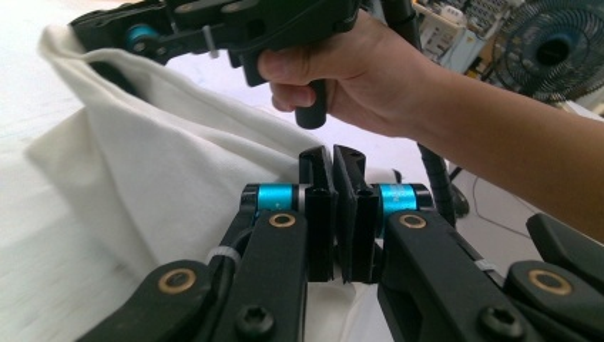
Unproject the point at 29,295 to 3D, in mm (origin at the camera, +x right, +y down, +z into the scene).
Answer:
(-128, 58, 144)

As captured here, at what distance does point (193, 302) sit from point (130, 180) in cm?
7.9

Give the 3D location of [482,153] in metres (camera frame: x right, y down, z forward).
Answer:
(0.118, -0.012, 0.202)

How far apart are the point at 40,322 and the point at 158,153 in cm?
10.3

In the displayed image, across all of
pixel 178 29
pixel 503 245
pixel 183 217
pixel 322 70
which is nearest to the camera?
pixel 183 217

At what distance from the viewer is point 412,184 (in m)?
0.09

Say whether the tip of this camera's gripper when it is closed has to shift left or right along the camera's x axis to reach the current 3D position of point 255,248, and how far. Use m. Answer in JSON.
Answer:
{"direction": "left", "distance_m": 0.019}

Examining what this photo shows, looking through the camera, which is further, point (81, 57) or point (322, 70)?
point (322, 70)

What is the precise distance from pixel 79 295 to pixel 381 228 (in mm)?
154

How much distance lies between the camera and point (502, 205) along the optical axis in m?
1.94

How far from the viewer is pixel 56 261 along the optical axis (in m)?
0.16

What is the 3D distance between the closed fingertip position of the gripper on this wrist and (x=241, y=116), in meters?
0.05

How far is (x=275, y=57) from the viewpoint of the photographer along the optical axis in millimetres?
160

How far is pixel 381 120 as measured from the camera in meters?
0.21

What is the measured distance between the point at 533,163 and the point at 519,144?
0.050 feet

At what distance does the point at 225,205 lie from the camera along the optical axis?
0.368ft

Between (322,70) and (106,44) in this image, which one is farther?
(322,70)

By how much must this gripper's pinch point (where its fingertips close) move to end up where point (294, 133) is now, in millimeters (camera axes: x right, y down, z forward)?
(-13, -24, 18)

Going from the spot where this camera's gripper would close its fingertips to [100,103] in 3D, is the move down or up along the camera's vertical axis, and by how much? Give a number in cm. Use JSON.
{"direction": "up", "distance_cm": 3.1}

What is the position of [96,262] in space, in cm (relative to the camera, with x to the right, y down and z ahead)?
(-11.1, 4.9, 16.5)

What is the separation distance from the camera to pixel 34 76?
253mm

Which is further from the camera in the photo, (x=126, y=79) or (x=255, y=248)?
(x=126, y=79)

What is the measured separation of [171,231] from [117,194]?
0.112 ft

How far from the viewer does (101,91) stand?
0.346 ft

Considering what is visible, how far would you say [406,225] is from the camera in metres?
0.07

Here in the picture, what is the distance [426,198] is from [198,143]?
7.9 cm

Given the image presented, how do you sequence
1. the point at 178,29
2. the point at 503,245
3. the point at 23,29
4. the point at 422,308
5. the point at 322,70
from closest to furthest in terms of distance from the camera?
the point at 422,308 → the point at 178,29 → the point at 322,70 → the point at 23,29 → the point at 503,245
